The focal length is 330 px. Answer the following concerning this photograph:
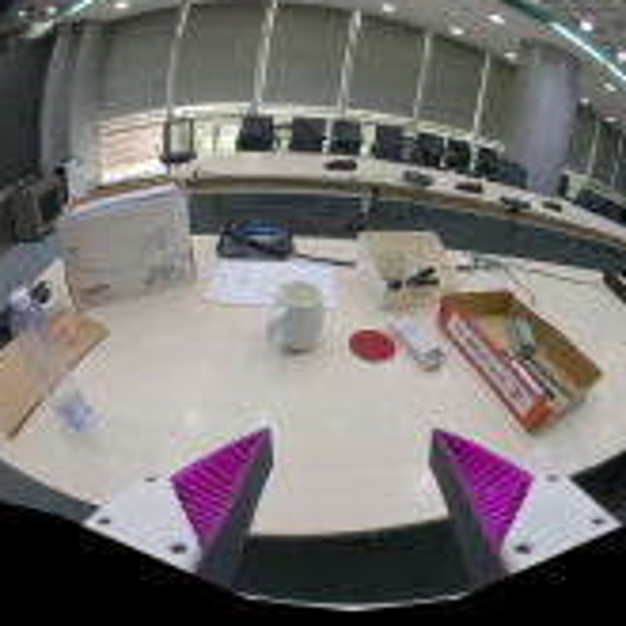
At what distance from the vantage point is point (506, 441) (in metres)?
0.43

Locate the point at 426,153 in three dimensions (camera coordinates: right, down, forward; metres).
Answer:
(1.891, -2.763, 5.001)

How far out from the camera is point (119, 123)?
3.90 meters

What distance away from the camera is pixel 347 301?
741mm

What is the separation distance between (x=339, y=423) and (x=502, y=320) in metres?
0.51

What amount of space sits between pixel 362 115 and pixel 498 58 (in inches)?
130.96

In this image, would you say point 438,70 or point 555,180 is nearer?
point 555,180

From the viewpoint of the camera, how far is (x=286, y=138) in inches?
186.13

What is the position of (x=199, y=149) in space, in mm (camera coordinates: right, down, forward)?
(-1879, -2547, 4584)

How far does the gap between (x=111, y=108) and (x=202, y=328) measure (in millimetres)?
5448

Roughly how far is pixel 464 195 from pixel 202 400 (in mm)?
2071

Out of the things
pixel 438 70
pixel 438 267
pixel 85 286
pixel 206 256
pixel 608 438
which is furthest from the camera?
pixel 438 70

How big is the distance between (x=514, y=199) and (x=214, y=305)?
2.23 meters

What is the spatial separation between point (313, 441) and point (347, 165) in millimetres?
1993

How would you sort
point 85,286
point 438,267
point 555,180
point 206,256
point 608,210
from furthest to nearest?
point 555,180, point 608,210, point 206,256, point 438,267, point 85,286

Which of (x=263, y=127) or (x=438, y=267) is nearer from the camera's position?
(x=438, y=267)

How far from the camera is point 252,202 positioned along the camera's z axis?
2148mm

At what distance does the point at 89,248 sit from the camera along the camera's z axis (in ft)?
1.87

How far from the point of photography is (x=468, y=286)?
852mm

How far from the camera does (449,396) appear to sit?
1.706 ft

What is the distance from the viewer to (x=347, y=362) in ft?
1.91

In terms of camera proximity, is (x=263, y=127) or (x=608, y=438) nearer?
(x=608, y=438)

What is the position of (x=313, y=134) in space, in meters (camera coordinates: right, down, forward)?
(-0.069, -2.701, 4.531)
